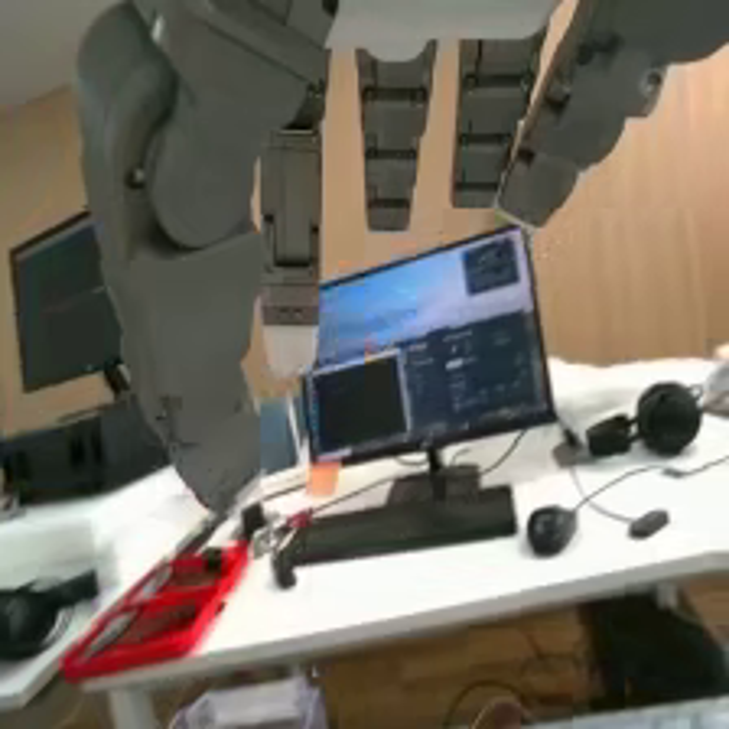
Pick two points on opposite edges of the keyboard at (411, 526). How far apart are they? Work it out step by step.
Actual size ≈ 42.6 cm
Opposite edges: (287, 547), (512, 510)
Size in pixels = √((512 - 287)² + (547 - 510)²) = 228 px
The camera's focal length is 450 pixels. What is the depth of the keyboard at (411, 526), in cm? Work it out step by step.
Depth = focal length · actual size / size in pixels = 450 · 42.6 / 228 = 84.1 cm
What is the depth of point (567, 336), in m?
2.423
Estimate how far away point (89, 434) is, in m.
1.023
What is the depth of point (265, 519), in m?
1.035
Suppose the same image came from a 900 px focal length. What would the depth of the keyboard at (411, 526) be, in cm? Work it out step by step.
Depth = focal length · actual size / size in pixels = 900 · 42.6 / 228 = 168.2 cm
